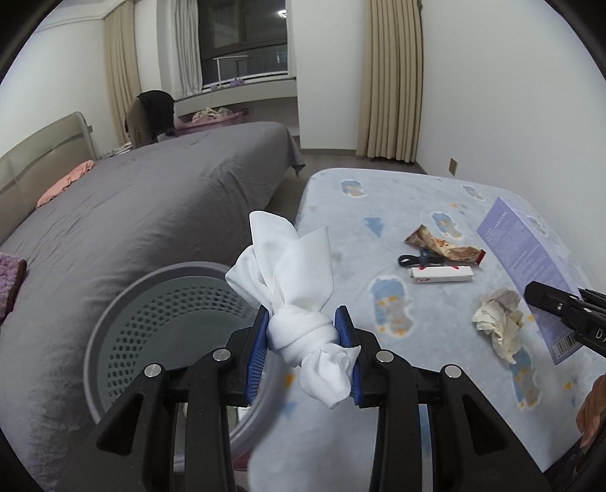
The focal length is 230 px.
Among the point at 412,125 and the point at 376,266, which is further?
the point at 412,125

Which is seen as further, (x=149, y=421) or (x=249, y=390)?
(x=249, y=390)

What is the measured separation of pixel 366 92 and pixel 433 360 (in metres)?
1.94

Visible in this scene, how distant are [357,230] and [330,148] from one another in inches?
74.04

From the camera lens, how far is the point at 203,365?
69 mm

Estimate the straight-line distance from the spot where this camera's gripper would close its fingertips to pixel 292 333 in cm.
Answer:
3.2

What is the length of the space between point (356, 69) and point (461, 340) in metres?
2.06

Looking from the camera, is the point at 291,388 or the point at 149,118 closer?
the point at 291,388

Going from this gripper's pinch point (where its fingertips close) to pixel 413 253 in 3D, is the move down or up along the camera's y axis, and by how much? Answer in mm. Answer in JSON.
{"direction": "up", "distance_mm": 36}

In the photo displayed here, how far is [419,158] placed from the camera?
1.67m

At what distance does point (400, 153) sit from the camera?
1753mm

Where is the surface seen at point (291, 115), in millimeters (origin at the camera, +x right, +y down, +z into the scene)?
(-136, -1508, 2229)

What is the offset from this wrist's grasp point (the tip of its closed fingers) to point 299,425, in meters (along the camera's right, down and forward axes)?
(-0.003, 0.112, 0.028)

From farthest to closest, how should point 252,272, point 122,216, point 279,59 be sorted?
point 279,59, point 122,216, point 252,272

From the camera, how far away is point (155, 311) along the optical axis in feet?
0.98

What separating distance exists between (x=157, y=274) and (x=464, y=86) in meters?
1.56

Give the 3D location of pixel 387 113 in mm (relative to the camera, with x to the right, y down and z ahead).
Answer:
(687, -1142, 1560)

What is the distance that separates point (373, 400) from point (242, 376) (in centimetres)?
4.5

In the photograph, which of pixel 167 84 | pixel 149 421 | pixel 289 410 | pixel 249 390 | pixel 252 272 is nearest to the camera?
pixel 149 421

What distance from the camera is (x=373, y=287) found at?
10.83 inches

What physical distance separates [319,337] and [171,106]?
2308mm

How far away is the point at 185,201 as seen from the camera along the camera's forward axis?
479 millimetres

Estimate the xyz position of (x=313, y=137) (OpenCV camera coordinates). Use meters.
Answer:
(0.088, -1.067, 1.950)

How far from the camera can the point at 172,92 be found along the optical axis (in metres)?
1.82

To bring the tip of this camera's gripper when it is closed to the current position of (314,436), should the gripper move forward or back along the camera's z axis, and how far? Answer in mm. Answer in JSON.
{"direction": "forward", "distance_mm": 20}

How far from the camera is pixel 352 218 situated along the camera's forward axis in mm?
392

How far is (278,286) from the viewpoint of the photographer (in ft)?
0.38
